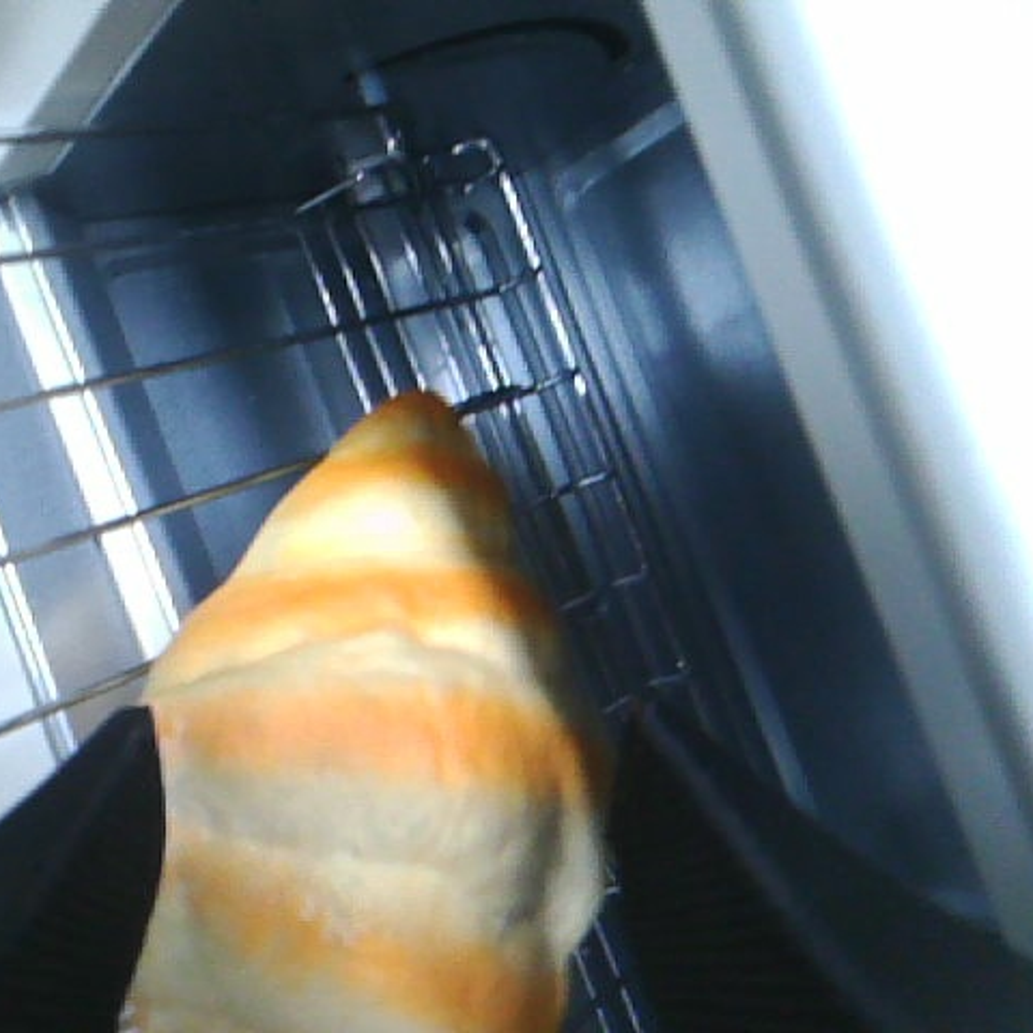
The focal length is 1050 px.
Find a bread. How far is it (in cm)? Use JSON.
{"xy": [384, 773], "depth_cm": 12.0}
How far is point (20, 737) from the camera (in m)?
0.19
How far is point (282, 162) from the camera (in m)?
0.25
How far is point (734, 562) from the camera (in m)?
0.30
